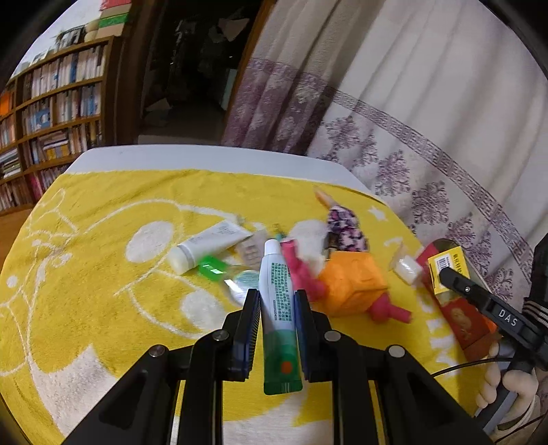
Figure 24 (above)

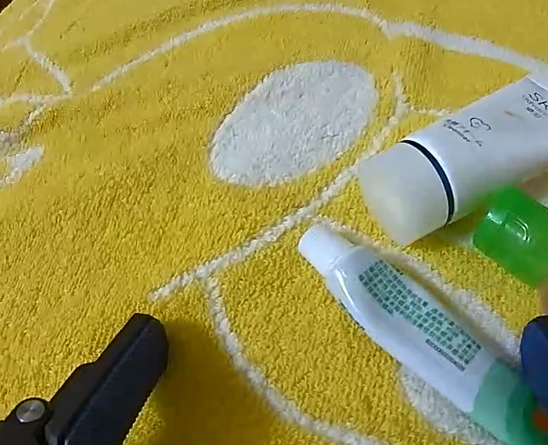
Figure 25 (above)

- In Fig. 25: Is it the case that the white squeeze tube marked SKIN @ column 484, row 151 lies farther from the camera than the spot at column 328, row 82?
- no
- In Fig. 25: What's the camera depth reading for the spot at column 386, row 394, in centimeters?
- 10.2 centimeters
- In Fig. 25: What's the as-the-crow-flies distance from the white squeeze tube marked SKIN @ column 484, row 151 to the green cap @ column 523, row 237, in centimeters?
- 2.8 centimeters
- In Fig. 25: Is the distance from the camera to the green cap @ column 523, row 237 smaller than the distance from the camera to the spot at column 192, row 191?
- yes
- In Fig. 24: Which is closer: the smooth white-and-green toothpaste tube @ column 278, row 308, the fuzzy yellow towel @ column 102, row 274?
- the smooth white-and-green toothpaste tube
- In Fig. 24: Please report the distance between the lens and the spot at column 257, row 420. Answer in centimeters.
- 12.0 centimeters
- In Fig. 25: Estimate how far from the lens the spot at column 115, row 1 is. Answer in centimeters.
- 23.2 centimeters
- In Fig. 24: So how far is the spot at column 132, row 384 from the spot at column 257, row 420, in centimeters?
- 12.2 centimeters
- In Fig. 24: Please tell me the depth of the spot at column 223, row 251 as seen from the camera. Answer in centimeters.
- 24.0 centimeters
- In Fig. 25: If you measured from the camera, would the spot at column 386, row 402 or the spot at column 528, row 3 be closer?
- the spot at column 386, row 402
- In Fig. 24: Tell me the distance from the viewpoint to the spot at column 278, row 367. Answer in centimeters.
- 9.3 centimeters
